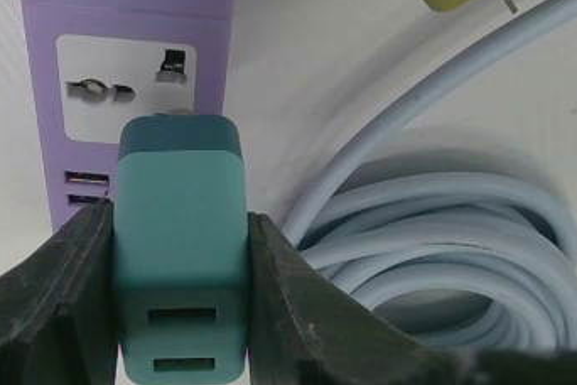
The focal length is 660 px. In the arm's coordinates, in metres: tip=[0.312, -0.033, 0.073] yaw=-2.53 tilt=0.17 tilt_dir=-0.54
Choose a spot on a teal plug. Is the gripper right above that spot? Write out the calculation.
Teal plug: at (183, 281)
Spot straight below the gripper: (186, 219)
Offset right in the image: about 0.003 m
Offset up in the image: about 0.013 m (measured in the arm's xy plane; from this camera angle, the point appears below the landing spot)
Image right, in the arm's axes = (cos(yaw), sin(yaw)) = (cos(-2.53), sin(-2.53)) = (-0.819, -0.574)
Image up, in the arm's axes = (-sin(yaw), cos(yaw)) = (0.574, -0.819)
Move = offset right * image right + offset up * image up = 0.003 * (-0.819, -0.574) + 0.013 * (0.574, -0.819) = (0.005, -0.012) m
Target = tip + move = (0.312, -0.033) + (0.005, -0.012) = (0.317, -0.045) m
Distance to move = sqrt(0.005^2 + (-0.012)^2) = 0.013 m
Lined up (within 0.02 m)? 0.013 < 0.02, so yes
